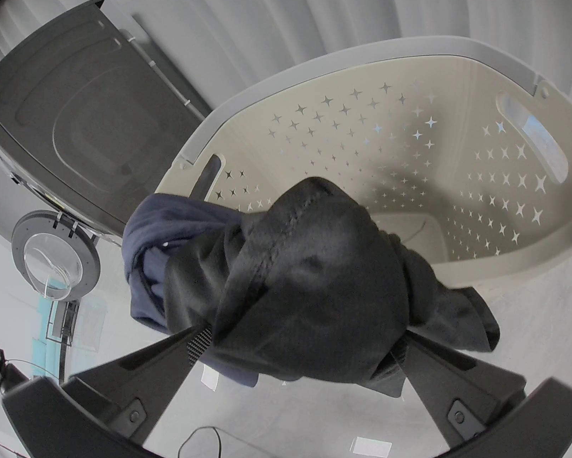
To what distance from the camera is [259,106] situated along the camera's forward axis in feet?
0.80

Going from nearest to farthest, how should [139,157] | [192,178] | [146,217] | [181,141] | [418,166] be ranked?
[146,217]
[192,178]
[418,166]
[139,157]
[181,141]

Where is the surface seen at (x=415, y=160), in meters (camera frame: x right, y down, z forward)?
(0.217, -0.118, 0.260)

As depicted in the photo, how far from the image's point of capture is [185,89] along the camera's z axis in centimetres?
44.7

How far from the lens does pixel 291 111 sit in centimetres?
24.7

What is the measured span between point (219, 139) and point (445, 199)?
0.41 m

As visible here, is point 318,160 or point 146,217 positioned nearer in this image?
point 146,217

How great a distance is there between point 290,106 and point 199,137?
5.39 inches

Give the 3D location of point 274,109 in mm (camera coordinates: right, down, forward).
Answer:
(-18, -178, 248)

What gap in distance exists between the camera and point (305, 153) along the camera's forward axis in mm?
311

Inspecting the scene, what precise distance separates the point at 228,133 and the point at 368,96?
0.684 feet

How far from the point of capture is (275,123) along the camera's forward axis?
10.57 inches

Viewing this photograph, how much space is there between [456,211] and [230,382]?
618 mm

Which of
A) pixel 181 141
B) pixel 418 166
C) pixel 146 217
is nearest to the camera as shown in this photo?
pixel 146 217

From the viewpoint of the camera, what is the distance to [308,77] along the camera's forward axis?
0.20 meters

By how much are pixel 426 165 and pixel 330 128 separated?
0.581ft

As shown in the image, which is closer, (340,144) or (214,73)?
(340,144)

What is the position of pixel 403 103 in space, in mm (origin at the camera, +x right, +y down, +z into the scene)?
(156, -170, 192)

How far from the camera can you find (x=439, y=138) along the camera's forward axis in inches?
8.16

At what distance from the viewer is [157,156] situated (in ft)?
1.23

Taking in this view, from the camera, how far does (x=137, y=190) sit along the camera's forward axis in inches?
13.34

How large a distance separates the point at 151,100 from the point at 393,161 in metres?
0.56

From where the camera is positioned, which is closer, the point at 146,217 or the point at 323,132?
the point at 146,217
